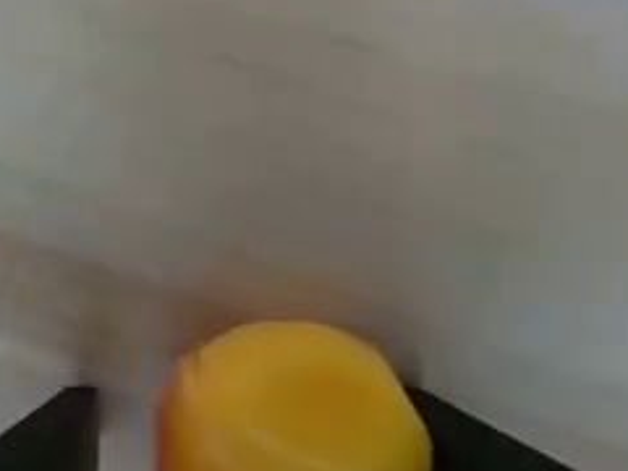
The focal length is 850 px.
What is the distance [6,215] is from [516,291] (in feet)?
0.204

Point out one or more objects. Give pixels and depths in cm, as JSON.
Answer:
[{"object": "small orange fruit", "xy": [289, 453], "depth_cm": 8.7}]

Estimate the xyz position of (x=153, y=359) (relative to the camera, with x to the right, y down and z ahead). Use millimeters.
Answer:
(-21, 16, 107)

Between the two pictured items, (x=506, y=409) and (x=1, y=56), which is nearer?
(x=1, y=56)

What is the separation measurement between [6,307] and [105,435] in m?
0.023

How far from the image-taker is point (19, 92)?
91 mm

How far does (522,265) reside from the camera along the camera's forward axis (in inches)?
4.24

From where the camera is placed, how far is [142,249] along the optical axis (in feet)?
0.330

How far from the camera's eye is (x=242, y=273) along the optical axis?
0.103 metres

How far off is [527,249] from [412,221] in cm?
1.5

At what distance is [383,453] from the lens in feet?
0.293

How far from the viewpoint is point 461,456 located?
0.287 ft

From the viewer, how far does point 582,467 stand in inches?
4.80

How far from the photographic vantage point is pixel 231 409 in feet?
0.290

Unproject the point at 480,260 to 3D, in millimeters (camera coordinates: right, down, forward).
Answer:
(19, 3, 107)

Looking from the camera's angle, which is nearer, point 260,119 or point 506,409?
point 260,119

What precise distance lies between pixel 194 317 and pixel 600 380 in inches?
2.09
